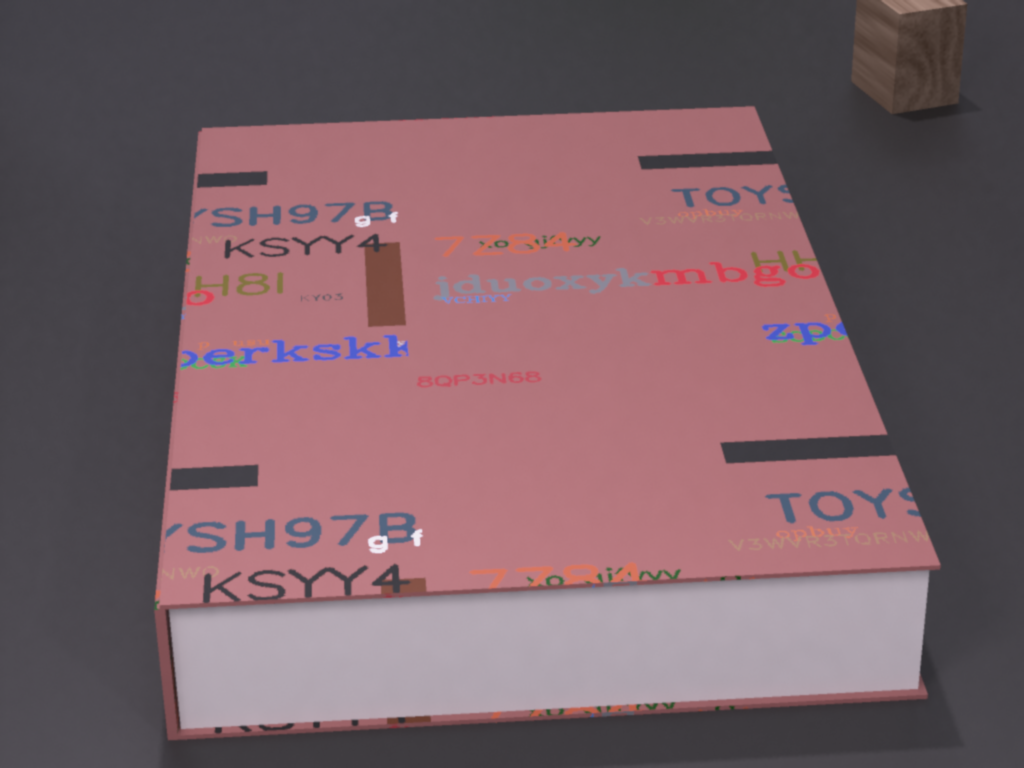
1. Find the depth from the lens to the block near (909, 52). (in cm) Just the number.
70.5
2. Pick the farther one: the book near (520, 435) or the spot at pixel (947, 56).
spot at pixel (947, 56)
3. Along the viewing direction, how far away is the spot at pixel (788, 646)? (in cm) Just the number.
46.3
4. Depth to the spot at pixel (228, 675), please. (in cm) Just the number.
45.6
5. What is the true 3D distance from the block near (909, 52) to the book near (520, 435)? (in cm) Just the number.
26.3
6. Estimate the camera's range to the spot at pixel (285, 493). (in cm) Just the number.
47.7
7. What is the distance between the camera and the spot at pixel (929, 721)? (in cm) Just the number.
46.3
